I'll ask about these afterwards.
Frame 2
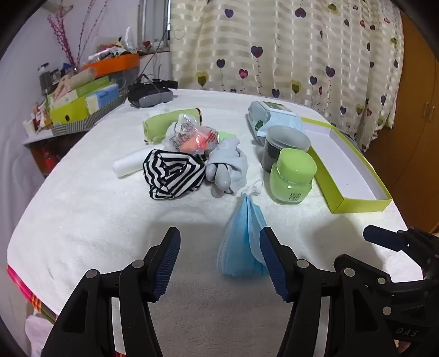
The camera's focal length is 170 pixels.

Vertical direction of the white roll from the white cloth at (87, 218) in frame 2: up
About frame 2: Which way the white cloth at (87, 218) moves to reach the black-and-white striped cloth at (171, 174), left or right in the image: right.
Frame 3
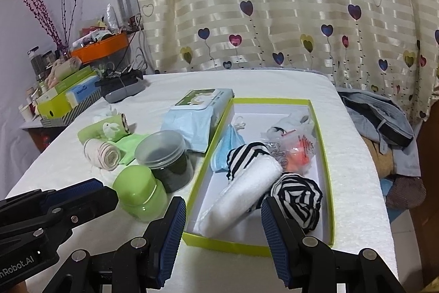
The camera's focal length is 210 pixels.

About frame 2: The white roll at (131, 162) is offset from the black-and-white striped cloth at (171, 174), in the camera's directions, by 6.8 centimeters to the left, 1.9 centimeters up and 2.1 centimeters forward.
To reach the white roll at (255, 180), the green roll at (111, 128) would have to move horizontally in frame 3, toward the right.
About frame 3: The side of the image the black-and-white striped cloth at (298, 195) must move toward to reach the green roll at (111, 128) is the left.
